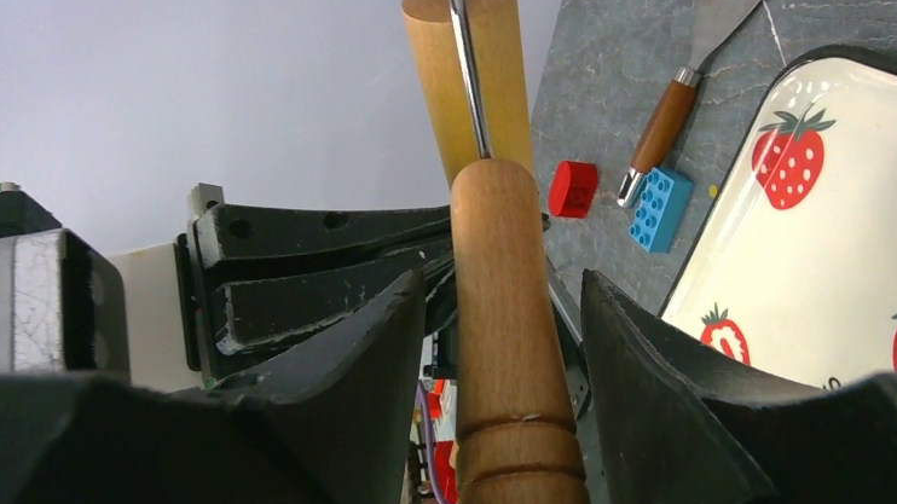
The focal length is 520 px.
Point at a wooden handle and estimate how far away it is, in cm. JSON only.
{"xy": [671, 110], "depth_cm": 40.9}
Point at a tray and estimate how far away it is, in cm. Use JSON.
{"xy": [850, 279], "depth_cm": 28.0}
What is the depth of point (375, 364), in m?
0.091
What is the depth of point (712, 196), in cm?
39.2
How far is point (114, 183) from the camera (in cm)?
67.9
